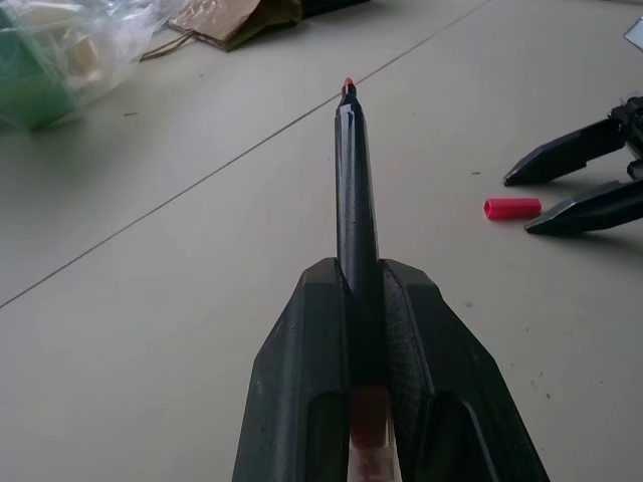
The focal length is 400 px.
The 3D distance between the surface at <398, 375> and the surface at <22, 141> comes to 37.5 cm.
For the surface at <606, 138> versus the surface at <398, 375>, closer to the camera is the surface at <398, 375>.
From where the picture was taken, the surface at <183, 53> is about 42.7 cm away.
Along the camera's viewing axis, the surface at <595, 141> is 23.3 cm out.
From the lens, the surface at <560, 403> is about 16.5 cm away.
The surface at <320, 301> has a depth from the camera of 7.3 cm.
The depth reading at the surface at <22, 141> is 32.1 cm.
